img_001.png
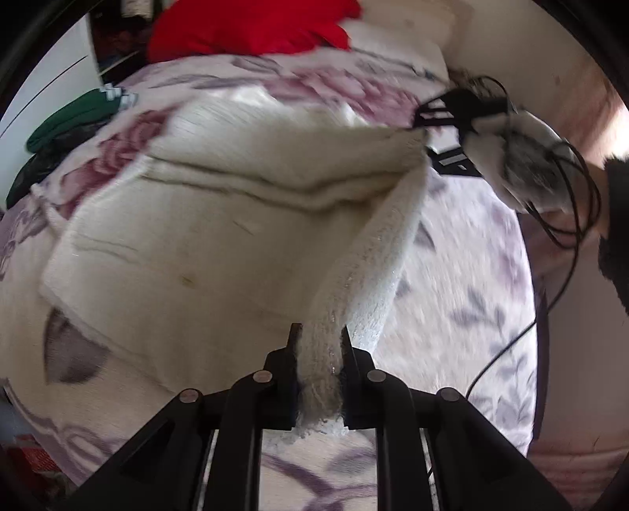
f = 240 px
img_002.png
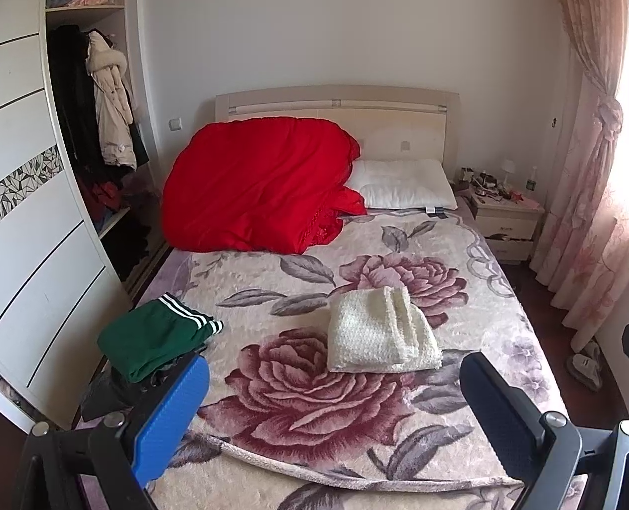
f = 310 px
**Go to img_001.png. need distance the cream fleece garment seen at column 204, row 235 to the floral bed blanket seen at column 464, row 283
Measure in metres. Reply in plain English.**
0.377 meters

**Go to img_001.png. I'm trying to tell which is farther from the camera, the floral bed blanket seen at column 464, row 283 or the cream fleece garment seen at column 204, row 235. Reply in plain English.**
the floral bed blanket

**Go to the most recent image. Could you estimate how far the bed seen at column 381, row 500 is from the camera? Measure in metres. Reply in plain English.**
Looks like 0.477 meters.

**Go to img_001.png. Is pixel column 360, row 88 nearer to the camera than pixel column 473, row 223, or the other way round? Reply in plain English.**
That would be pixel column 473, row 223.

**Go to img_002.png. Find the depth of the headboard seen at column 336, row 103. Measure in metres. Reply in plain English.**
I'd say 1.494 meters.

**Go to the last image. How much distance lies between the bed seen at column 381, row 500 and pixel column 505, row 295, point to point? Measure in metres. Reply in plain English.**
Best guess: 0.804 meters.

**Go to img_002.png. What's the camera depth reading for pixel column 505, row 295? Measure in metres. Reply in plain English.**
Estimated at 0.927 meters.

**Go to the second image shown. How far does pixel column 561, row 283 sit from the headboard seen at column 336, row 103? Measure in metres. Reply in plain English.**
Close to 1.625 meters.

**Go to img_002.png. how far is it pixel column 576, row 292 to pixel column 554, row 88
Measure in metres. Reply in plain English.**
About 1.267 meters.

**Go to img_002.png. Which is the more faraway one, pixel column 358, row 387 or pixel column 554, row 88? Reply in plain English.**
Pixel column 554, row 88 lies farther out.

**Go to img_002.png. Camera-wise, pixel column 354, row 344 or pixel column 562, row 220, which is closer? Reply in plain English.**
Looks like pixel column 354, row 344.

